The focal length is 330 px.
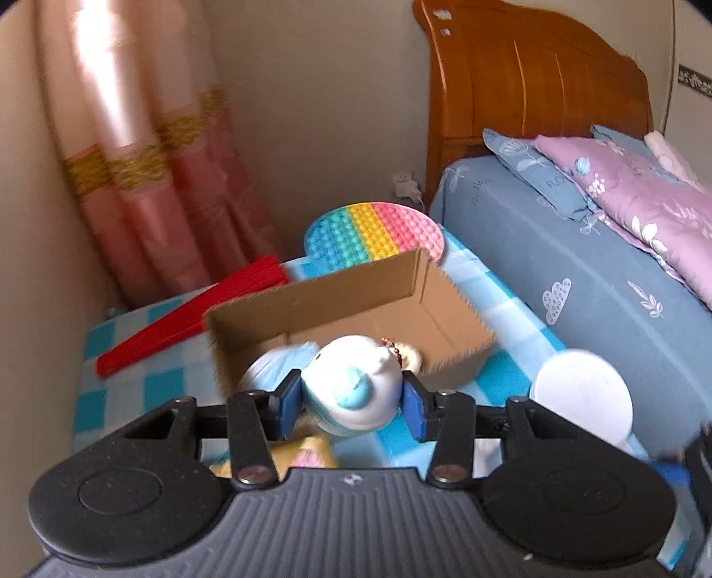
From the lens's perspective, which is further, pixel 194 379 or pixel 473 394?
pixel 194 379

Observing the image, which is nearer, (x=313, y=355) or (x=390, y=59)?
(x=313, y=355)

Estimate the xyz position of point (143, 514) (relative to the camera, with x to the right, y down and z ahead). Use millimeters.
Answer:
(-38, 40, 42)

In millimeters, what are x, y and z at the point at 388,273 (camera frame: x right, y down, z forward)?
(38, -27, 346)

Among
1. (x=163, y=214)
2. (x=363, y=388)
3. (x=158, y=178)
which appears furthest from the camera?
(x=163, y=214)

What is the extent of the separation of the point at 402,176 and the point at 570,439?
1.230 metres

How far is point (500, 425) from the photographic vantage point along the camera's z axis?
8.8cm

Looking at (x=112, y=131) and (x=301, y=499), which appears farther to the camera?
(x=112, y=131)

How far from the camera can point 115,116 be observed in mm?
277

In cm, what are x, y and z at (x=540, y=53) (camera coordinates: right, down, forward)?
(71.3, -93.3, 84.2)

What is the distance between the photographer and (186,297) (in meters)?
0.403

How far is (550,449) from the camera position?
0.061 metres

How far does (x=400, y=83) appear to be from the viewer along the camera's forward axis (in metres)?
0.924

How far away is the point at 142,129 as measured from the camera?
0.309 meters

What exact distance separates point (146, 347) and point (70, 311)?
0.478ft

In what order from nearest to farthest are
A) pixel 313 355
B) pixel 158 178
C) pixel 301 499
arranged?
pixel 301 499
pixel 313 355
pixel 158 178

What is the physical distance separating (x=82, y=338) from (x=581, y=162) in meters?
1.149

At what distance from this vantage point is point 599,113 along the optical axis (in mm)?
1024

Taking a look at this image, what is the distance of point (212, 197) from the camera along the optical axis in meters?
0.512

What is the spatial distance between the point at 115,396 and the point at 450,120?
106.0 centimetres

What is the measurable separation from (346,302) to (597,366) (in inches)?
9.96

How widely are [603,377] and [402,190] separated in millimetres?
1091

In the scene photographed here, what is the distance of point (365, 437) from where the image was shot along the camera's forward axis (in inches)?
10.57
